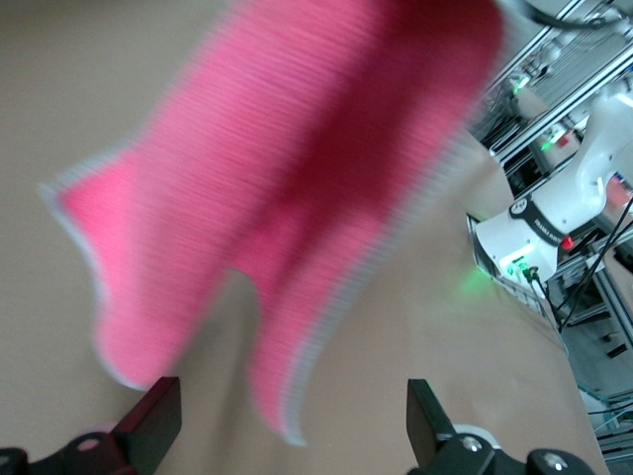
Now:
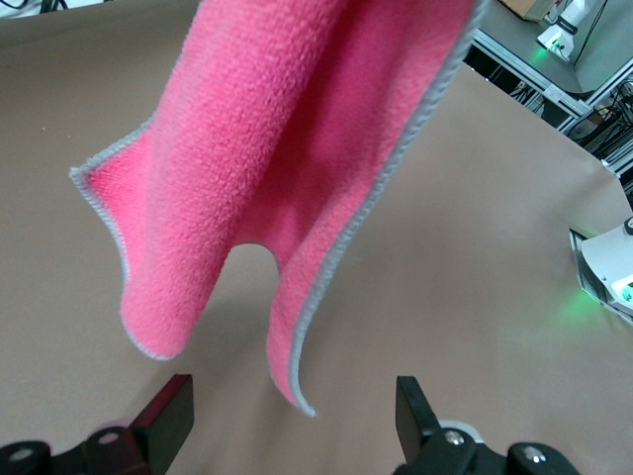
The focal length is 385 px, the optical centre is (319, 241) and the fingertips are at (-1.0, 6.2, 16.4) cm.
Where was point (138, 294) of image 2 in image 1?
[116, 318]
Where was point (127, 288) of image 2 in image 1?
[101, 311]
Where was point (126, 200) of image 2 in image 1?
[102, 220]
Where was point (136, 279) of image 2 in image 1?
[114, 302]
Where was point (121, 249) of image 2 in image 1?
[96, 271]
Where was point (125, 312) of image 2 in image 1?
[97, 335]
